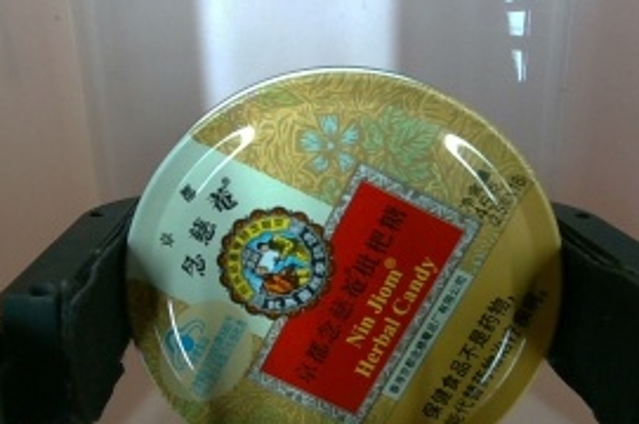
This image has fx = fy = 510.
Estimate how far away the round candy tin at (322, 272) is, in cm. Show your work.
True size ≈ 6.1 cm
Edges: (128, 272), (557, 272)
Apparent size = 557 - 128 = 429 px
Depth = focal length · true size / apparent size = 510 · 6.1 / 429 = 7.3 cm
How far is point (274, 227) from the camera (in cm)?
7.1
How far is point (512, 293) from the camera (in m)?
0.07
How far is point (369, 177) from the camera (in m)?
0.07
